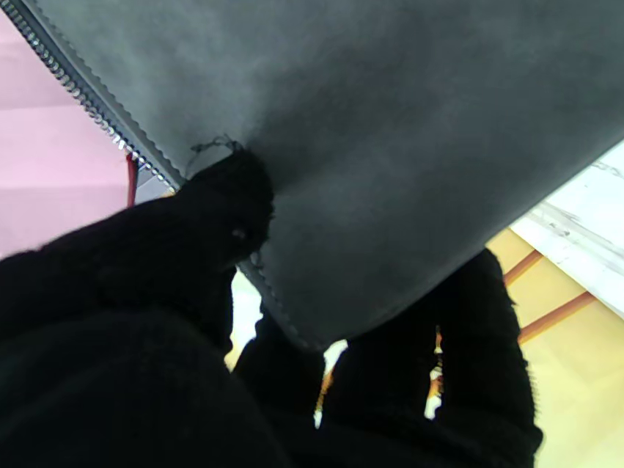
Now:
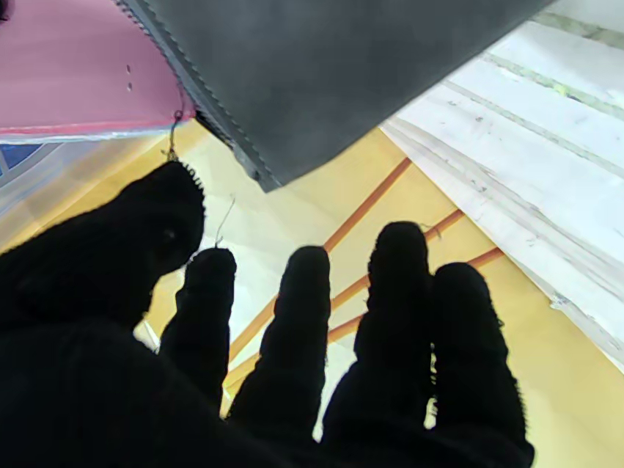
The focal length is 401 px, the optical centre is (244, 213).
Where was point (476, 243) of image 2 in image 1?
[562, 286]
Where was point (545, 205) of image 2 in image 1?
out of view
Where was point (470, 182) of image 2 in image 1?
[549, 225]
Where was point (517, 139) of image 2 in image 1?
[608, 187]
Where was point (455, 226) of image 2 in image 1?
[535, 267]
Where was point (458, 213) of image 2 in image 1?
[536, 254]
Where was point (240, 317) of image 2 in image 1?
hidden
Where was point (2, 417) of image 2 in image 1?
on the gripper
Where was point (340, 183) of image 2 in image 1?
hidden
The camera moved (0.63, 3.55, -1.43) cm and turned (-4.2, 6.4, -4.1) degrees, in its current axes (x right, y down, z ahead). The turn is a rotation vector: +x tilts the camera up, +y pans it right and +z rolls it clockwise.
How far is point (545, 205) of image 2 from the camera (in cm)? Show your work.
In image 1: out of view, so can't triangulate
Depth ≈ 33.6 cm
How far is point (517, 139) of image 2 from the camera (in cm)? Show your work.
In image 1: (608, 187)
Lens distortion: small
Without the rotation = (608, 187) rotated by (4.2, -6.4, 4.1) degrees = (537, 183)
Disparity in y = 183 − 139 = 44 px
Pixels from centre = 183 − 213 = -30 px
Depth = (focal length × move down − pixels from centre × move ahead) / disparity = (401 × 3.55 − (-30) × (-1.43)) / 44 = (1423.55 − 42.9) / 44 = 1380.65 / 44 = 31.4 cm
